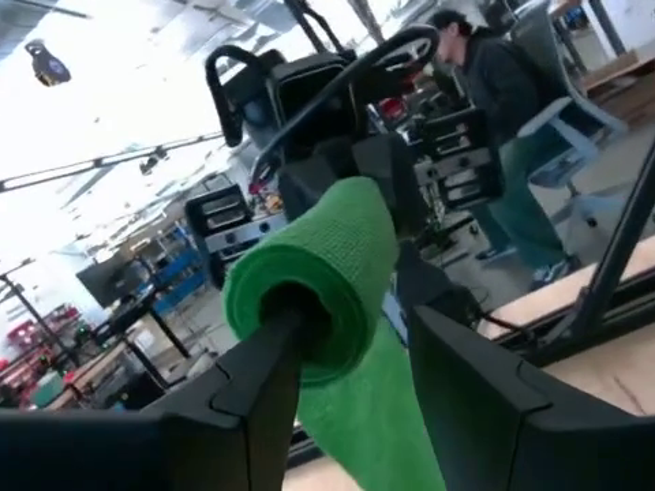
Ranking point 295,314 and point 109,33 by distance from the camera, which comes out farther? Point 109,33.
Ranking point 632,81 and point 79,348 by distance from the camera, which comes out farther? Point 79,348.
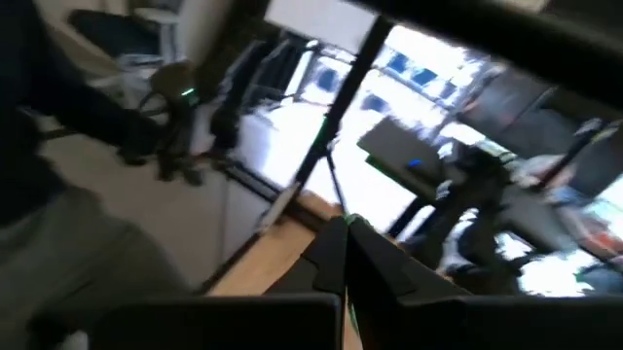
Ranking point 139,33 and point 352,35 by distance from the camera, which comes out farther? Point 352,35.
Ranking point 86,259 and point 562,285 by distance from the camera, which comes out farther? Point 562,285.
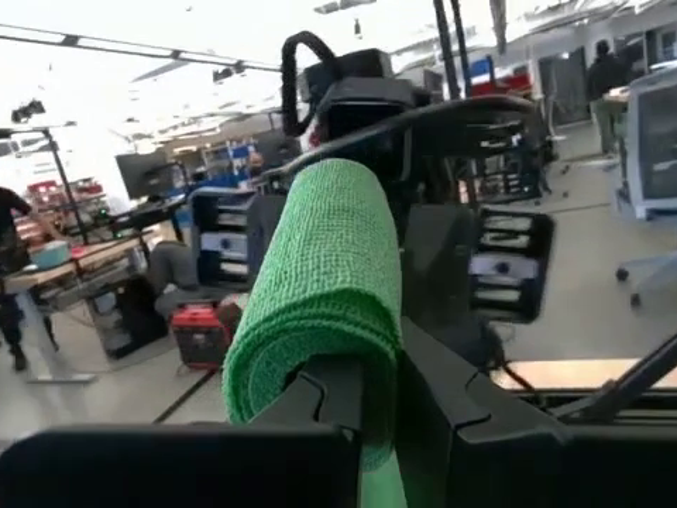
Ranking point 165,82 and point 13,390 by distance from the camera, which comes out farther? Point 165,82.
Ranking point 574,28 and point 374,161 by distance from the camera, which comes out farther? Point 574,28.
